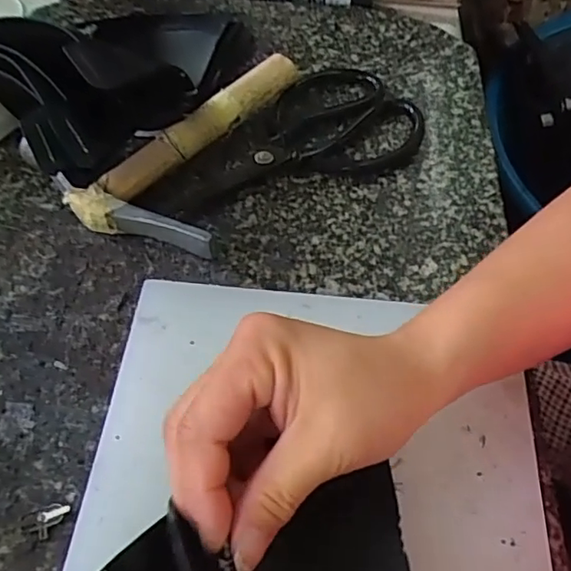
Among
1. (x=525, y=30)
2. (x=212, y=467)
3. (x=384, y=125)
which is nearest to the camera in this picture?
(x=212, y=467)

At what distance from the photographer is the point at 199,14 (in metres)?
0.475

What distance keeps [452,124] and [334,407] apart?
29.2 centimetres

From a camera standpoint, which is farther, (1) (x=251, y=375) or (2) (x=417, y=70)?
(2) (x=417, y=70)

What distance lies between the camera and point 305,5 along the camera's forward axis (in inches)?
19.42

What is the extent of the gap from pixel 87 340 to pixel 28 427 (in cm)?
5.3

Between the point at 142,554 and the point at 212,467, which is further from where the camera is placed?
the point at 142,554

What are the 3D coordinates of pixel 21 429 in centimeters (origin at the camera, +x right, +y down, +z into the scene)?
(-13.1, 7.1, 28.2)

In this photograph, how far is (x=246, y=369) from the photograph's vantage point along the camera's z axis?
190 mm

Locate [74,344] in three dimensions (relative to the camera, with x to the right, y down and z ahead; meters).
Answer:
(-0.114, 0.032, 0.309)

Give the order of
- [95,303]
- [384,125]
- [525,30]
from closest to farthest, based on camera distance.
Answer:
[95,303], [384,125], [525,30]

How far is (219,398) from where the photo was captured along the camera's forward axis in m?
0.188

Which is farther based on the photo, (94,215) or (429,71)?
(429,71)

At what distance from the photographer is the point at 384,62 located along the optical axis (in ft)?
1.487

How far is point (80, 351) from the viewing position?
12.06 inches

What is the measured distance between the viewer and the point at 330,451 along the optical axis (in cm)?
19.3

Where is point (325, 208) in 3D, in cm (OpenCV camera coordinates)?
(2.5, -5.0, 36.7)

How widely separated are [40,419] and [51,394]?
0.014 m

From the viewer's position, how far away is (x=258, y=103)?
0.397 meters

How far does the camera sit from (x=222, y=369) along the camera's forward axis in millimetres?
194

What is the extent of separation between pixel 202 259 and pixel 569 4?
84.5 centimetres

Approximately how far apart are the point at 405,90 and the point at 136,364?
11.55 inches

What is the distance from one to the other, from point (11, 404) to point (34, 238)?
0.106 m
